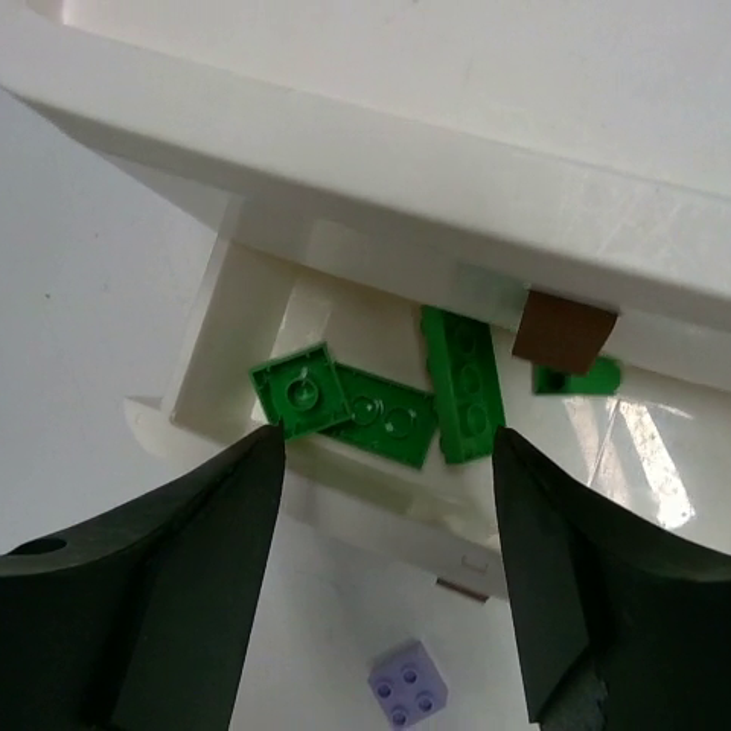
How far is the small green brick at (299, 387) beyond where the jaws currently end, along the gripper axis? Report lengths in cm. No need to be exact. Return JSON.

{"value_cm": 6}

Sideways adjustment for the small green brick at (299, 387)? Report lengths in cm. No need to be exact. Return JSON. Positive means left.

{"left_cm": 4}

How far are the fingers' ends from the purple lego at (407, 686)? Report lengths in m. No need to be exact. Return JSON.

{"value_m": 0.23}

